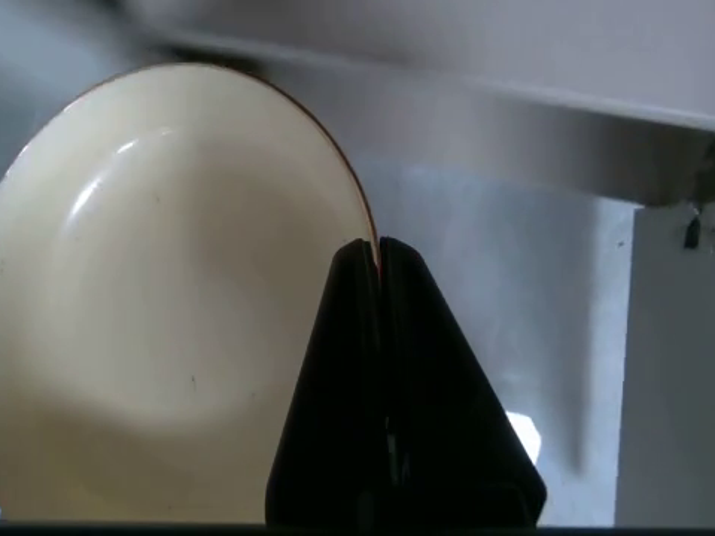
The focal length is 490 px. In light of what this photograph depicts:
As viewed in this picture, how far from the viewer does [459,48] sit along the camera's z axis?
0.244m

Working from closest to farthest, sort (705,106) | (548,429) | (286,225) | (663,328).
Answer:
(286,225), (705,106), (663,328), (548,429)

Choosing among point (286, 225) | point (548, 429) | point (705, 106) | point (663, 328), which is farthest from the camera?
point (548, 429)

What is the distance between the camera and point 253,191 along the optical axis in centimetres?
15.5

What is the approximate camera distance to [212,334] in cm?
16.2

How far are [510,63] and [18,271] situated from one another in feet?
0.749

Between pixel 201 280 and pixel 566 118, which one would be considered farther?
pixel 566 118

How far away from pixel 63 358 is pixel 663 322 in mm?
463

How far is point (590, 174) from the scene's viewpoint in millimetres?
508

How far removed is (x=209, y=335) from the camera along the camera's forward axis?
162mm

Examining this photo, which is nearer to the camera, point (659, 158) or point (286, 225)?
point (286, 225)

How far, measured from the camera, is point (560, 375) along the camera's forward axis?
0.635 metres

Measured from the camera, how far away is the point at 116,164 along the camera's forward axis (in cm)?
16.2

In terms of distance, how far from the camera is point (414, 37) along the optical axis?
24.7 cm

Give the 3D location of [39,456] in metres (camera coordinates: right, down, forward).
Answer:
(-0.101, 0.060, 0.151)

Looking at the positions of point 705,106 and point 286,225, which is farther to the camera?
point 705,106

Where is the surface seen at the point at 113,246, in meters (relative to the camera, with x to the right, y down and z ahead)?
(-0.084, -0.007, 0.165)

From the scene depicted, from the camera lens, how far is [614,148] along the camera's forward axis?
49.8cm

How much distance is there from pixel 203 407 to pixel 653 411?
43.8 centimetres

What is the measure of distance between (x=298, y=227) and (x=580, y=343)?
0.568 meters

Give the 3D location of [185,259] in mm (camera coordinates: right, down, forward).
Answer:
(-58, -3, 163)

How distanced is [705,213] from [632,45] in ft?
0.708

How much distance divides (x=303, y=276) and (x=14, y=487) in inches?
4.29
